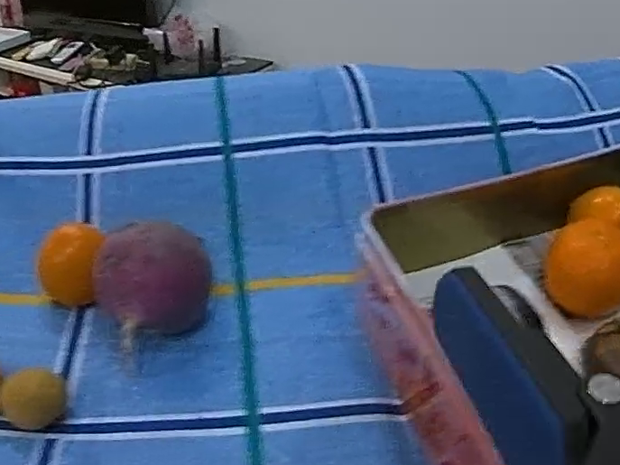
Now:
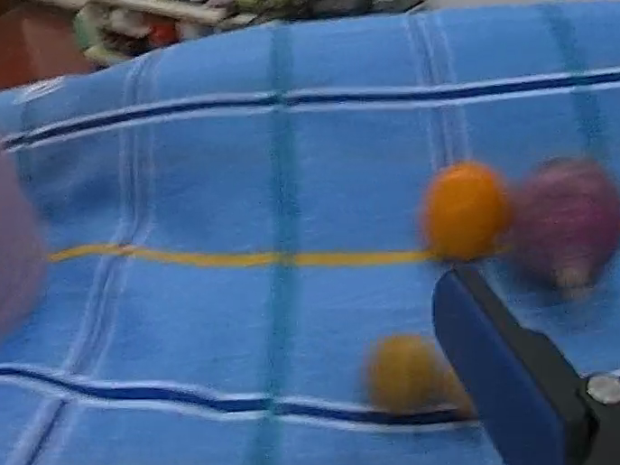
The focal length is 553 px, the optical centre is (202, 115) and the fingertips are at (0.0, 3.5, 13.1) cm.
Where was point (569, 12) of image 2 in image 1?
[236, 86]
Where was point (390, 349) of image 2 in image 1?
out of view
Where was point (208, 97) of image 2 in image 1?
out of view
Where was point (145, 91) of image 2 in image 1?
out of view
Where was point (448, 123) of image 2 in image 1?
[93, 188]
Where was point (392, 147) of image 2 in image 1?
[42, 207]
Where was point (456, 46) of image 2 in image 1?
[121, 119]
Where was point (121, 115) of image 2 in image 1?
out of view
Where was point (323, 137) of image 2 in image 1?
out of view
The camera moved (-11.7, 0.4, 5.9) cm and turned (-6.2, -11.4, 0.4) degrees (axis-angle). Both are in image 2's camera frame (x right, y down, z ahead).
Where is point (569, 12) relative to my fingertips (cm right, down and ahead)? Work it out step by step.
Same point in image 1: (236, 86)
Lens distortion: too large to triangulate
Depth ≈ 25.3 cm
Right of the camera ≈ 20.3 cm
Down from the camera ≈ -5.7 cm
Offset = (right, down, depth) - fingertips = (20.3, -5.7, 25.3) - (0.0, 3.5, 13.1) = (20.3, -9.2, 12.2) cm
Would closing now pinch that exact spot? no
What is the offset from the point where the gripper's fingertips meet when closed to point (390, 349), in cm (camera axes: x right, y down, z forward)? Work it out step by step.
Same point in image 1: out of view, so can't triangulate
Depth ≈ 15.7 cm
Right of the camera ≈ 6.0 cm
Down from the camera ≈ 7.4 cm
Offset = (right, down, depth) - fingertips = (6.0, 7.4, 15.7) - (0.0, 3.5, 13.1) = (6.0, 3.9, 2.6) cm
Would closing now pinch that exact spot? no
